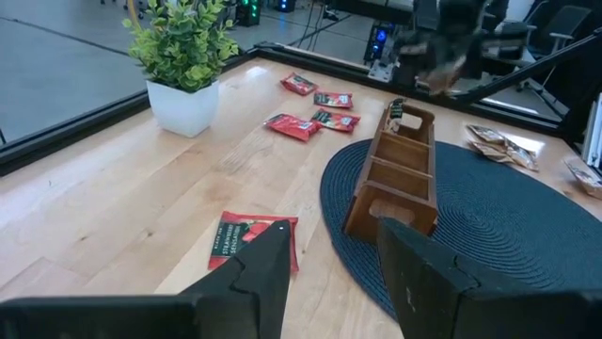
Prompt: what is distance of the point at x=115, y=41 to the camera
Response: roughly 297.5 centimetres

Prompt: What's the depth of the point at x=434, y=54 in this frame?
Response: roughly 45.6 centimetres

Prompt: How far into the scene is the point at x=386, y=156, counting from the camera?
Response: roughly 38.1 centimetres

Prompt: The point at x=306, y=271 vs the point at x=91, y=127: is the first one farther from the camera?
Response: nope

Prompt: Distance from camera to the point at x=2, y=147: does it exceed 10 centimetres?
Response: yep

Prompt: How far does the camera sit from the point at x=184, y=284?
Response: roughly 24.0 centimetres

